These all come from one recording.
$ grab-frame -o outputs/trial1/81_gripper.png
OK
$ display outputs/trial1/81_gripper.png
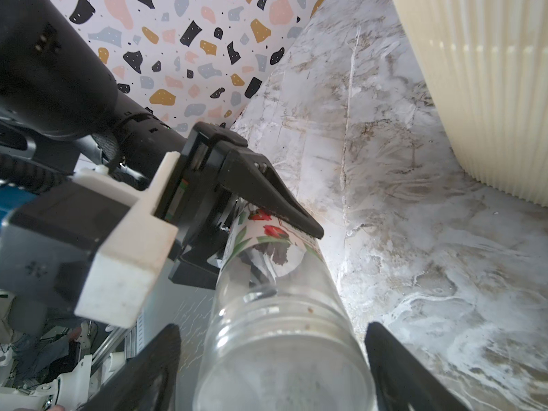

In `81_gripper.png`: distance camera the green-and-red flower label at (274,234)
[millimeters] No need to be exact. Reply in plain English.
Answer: Somewhere near 127 mm.
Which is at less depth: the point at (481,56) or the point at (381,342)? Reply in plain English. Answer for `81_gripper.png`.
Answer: The point at (381,342) is the nearer one.
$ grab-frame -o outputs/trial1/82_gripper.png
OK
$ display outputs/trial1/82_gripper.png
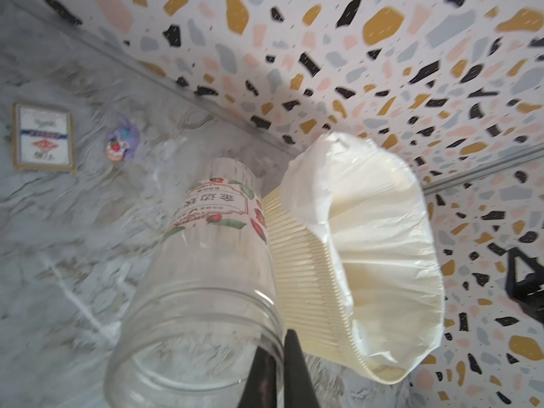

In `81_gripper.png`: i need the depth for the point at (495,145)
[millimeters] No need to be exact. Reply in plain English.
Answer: Roughly 165 mm.
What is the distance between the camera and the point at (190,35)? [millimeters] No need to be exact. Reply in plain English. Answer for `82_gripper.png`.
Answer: 406 mm.
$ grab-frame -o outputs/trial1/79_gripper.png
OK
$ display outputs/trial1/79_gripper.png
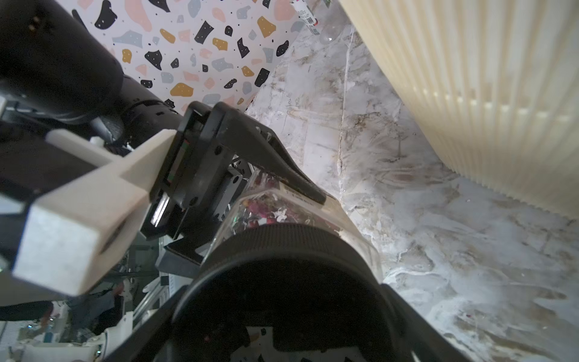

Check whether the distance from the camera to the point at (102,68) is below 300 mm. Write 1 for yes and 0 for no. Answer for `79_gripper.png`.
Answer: 1
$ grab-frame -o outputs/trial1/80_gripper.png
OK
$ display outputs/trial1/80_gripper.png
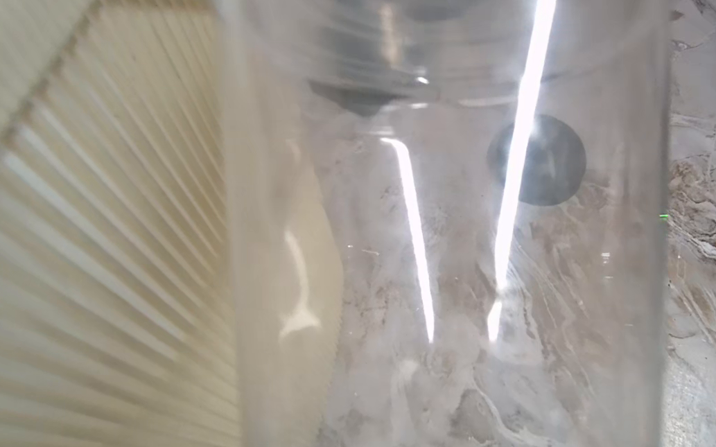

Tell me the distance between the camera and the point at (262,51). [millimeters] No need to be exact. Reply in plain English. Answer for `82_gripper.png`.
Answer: It's 431 mm away.
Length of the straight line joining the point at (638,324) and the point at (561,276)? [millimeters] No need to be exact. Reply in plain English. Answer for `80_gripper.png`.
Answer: Roughly 74 mm.
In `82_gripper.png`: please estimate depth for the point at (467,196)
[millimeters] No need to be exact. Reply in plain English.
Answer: That's 746 mm.
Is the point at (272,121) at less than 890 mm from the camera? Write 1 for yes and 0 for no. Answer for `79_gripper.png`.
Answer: 1
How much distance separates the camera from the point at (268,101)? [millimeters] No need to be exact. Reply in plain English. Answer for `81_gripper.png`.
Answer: Depth: 545 mm.
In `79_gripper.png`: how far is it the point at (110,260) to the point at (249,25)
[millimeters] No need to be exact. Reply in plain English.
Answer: About 633 mm, straight-line.
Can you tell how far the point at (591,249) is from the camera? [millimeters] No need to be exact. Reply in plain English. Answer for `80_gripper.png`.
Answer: That's 319 mm.
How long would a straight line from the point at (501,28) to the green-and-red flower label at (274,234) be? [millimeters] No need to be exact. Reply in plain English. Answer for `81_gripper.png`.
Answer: 123 mm or so.
